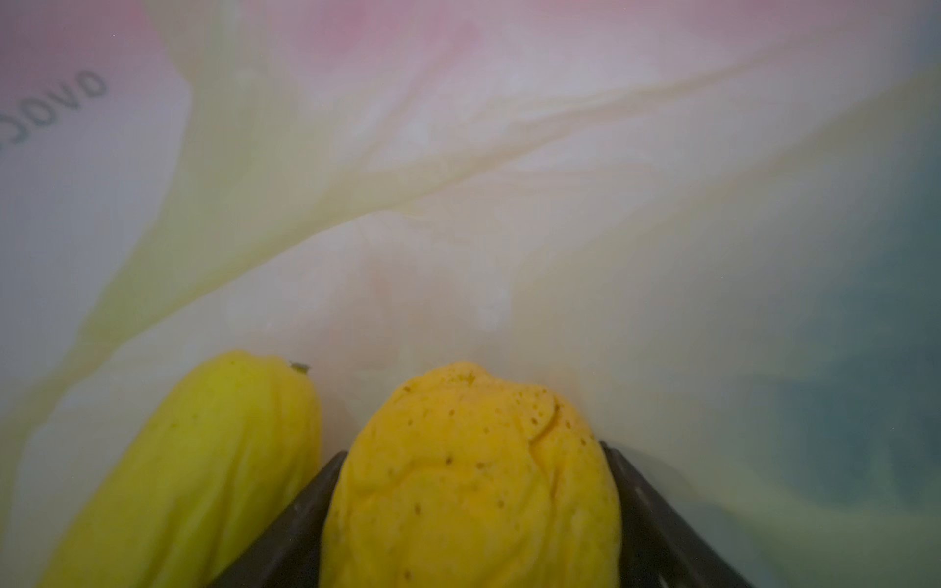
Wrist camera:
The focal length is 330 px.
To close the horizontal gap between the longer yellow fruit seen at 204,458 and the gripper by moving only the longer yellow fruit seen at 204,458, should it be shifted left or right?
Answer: Right.
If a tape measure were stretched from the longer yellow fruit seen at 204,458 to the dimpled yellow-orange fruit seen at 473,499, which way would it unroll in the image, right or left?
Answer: Right.
